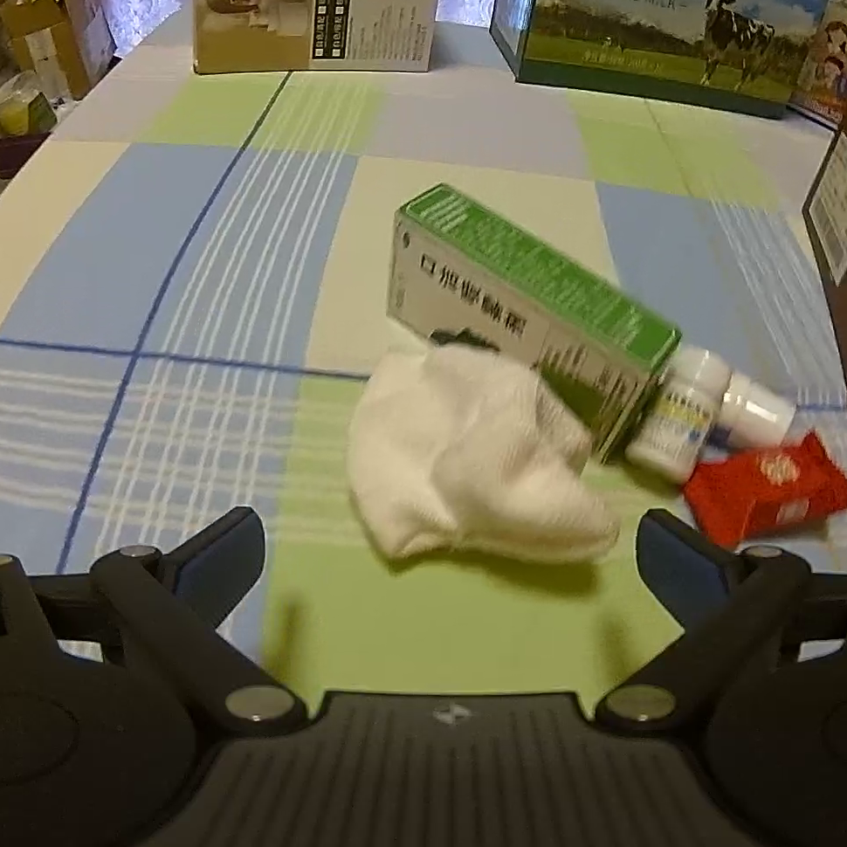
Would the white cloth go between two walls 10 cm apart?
Yes

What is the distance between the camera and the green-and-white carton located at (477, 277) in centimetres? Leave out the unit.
23.5

